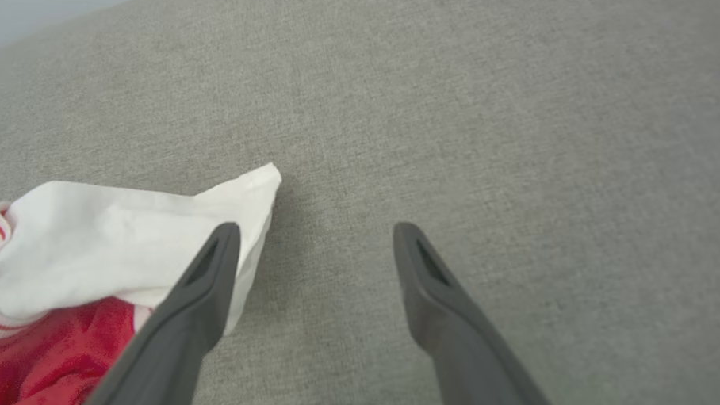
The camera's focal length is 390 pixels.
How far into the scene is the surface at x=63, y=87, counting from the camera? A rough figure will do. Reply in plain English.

The surface at x=63, y=87 is at a depth of 24cm.

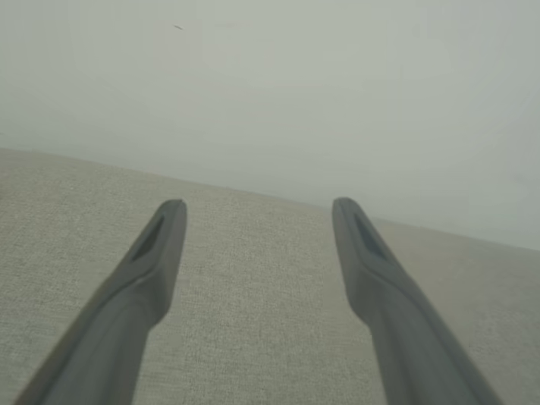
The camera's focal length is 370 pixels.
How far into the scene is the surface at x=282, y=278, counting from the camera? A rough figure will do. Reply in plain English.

The surface at x=282, y=278 is at a depth of 34cm.

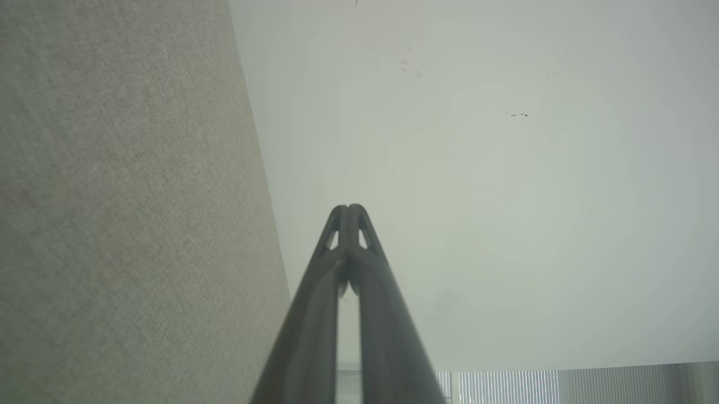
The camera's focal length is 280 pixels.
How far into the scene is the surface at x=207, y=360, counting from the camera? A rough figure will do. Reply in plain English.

The surface at x=207, y=360 is at a depth of 25cm.

